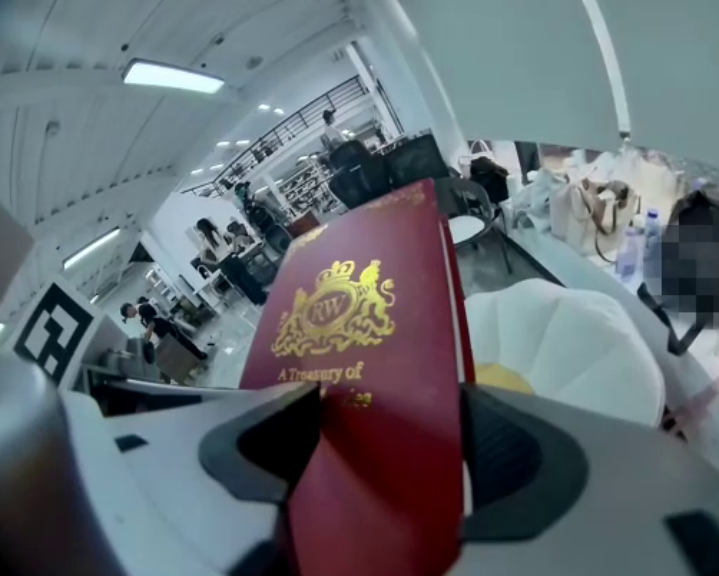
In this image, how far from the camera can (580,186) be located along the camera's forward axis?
1.679ft

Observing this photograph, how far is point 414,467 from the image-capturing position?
0.070 meters

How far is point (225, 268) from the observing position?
124.90 inches

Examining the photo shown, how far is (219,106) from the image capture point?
86.81 inches

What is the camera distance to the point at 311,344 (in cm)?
11.9

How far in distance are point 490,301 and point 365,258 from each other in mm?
803

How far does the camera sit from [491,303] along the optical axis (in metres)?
0.740

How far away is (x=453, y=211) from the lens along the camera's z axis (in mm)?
1351

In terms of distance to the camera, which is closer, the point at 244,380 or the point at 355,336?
the point at 355,336

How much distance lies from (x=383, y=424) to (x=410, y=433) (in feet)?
0.041

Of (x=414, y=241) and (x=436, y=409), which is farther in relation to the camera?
(x=414, y=241)

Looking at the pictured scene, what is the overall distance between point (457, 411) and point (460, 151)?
7.780 ft

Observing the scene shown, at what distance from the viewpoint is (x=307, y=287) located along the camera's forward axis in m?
0.138

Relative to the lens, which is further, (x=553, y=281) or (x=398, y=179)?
(x=398, y=179)

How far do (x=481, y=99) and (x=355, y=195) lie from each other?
117.9 centimetres

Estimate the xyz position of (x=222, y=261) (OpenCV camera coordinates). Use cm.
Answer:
(-211.5, -38.4, 311.4)

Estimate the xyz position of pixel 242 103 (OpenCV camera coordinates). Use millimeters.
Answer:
(-1721, -2509, 2312)

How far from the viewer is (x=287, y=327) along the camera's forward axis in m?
0.133

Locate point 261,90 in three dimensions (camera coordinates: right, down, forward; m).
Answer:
(-1.429, -2.621, 2.219)

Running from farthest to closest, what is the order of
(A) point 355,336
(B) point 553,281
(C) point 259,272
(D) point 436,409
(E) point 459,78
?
(C) point 259,272 → (E) point 459,78 → (B) point 553,281 → (A) point 355,336 → (D) point 436,409

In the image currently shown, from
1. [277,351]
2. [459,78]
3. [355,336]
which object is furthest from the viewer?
[459,78]

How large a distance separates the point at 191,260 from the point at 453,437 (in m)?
5.624

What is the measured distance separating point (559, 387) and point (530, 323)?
8.99 inches
